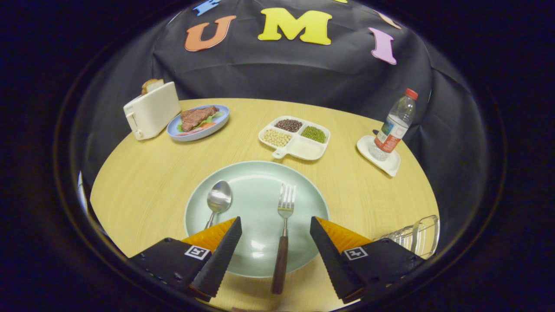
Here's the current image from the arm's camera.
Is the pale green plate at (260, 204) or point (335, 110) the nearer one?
pale green plate at (260, 204)
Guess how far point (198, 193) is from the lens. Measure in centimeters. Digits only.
18.5
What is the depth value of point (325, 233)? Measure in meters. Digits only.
0.103
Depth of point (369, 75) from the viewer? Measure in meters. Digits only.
0.482
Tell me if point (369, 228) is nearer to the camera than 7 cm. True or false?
false
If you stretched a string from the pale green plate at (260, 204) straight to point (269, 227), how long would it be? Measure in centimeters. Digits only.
4.5
